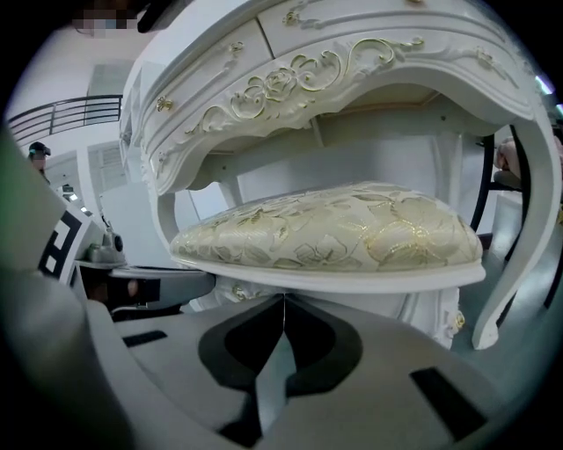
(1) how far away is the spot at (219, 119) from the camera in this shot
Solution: About 139 millimetres.
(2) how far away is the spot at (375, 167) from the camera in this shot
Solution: About 397 millimetres.
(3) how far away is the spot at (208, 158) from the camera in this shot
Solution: About 477 millimetres.
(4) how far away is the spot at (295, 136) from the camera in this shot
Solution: About 406 millimetres.
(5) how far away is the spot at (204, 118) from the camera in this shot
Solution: About 143 millimetres.
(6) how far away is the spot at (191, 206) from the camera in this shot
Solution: About 916 millimetres.
